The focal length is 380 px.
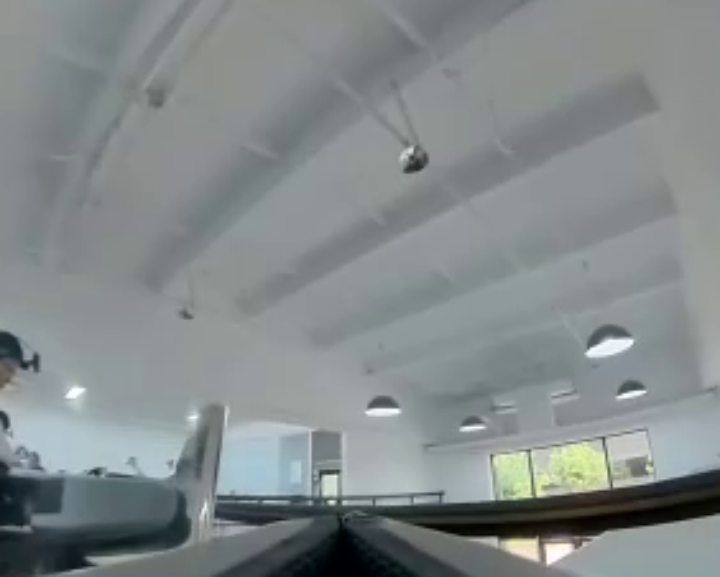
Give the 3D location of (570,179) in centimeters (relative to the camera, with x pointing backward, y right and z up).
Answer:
(-363.2, 214.9, 113.1)

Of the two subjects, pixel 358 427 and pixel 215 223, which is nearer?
pixel 215 223

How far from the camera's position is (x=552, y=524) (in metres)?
0.63

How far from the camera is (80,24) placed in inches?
75.55

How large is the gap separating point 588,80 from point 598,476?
6.53 m

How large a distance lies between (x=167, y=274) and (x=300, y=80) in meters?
3.01

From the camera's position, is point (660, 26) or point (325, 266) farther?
point (325, 266)

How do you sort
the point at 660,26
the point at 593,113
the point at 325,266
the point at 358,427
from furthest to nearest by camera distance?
1. the point at 358,427
2. the point at 325,266
3. the point at 593,113
4. the point at 660,26

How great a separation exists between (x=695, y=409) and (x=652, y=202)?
4369mm

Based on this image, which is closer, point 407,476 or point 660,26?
point 660,26

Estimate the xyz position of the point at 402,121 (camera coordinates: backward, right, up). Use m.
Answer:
(-3.022, 0.344, 1.366)

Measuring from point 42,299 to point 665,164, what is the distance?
24.167 ft

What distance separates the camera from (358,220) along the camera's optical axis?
4218mm

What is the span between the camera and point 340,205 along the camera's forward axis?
13.136 feet

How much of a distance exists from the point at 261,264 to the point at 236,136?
2064mm

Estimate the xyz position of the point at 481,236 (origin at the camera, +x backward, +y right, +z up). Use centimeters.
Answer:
(-439.7, 141.6, 62.0)

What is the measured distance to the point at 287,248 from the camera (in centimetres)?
458.4

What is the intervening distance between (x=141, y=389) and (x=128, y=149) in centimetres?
340.8

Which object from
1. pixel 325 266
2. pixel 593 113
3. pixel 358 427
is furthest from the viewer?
pixel 358 427

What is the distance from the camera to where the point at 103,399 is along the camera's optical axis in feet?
14.69

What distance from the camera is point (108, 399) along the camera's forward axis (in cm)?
451.2

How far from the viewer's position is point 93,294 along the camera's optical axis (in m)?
4.46

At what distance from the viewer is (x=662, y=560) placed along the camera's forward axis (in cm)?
125.6
